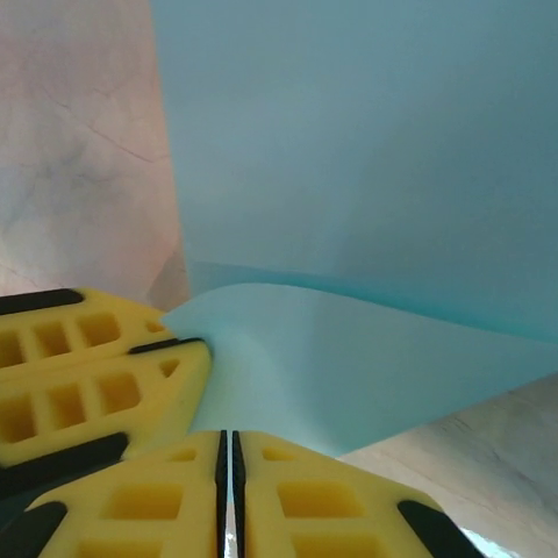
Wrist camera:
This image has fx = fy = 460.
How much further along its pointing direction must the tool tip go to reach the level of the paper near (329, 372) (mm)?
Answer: 14 millimetres or so.
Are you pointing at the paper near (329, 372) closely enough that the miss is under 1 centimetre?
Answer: No
